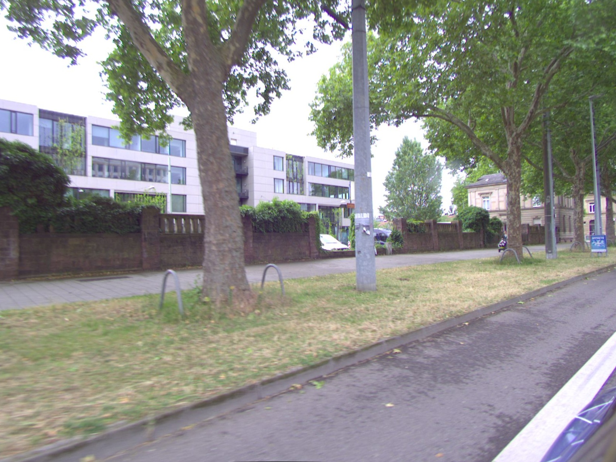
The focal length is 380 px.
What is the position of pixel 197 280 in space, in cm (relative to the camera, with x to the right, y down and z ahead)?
(-197, 85, 667)

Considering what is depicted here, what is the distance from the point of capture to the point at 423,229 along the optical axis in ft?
98.5

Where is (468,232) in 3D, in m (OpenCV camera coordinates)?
(14.43, 0.10, 35.74)

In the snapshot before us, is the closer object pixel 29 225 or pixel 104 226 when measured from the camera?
pixel 29 225

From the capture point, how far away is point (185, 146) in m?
52.8

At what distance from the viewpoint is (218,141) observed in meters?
6.59

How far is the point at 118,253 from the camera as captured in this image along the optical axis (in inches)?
547

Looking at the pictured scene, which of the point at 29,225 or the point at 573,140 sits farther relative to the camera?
the point at 573,140

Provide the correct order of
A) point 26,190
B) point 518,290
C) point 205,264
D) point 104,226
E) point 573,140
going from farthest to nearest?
point 573,140 → point 104,226 → point 26,190 → point 518,290 → point 205,264

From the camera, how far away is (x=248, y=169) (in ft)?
203

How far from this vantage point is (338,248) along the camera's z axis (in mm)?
23210

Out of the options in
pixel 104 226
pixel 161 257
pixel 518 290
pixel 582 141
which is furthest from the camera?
pixel 582 141

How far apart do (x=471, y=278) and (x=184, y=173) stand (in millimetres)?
47757

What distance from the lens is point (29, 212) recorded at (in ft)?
38.8

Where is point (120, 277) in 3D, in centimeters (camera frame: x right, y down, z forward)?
(-595, 142, 1177)

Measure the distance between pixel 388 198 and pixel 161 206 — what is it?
46.5 meters

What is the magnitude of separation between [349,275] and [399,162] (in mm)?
44590

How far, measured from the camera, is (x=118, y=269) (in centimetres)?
1374

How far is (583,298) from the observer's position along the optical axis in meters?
8.63

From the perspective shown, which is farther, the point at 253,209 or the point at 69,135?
the point at 69,135

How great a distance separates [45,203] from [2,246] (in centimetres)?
257

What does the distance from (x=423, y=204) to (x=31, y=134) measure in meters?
48.7

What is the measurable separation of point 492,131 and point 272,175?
4366 cm
